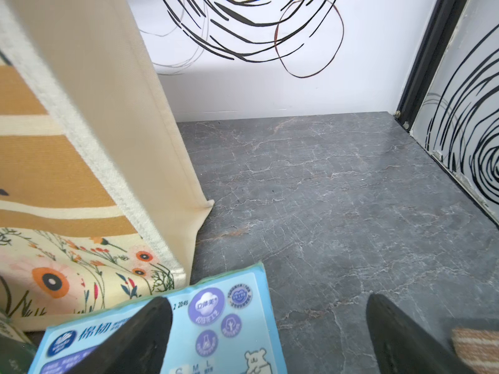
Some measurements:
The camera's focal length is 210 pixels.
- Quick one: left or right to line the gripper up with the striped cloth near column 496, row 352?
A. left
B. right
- B
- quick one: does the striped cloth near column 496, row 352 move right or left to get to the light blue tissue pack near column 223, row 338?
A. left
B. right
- A
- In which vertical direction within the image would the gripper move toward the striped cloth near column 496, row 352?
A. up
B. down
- B
